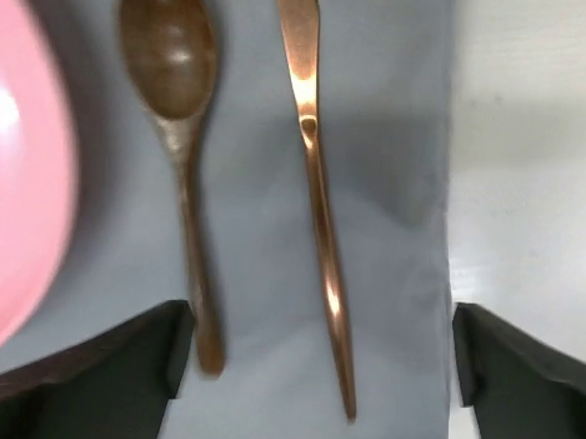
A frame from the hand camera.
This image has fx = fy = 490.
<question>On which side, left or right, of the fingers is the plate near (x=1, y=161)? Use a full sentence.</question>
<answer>The plate near (x=1, y=161) is positioned to the gripper's left.</answer>
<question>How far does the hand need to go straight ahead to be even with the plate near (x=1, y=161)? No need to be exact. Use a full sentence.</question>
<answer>The plate near (x=1, y=161) lies ahead of the gripper tips, along the gripper axis, by 6 cm.</answer>
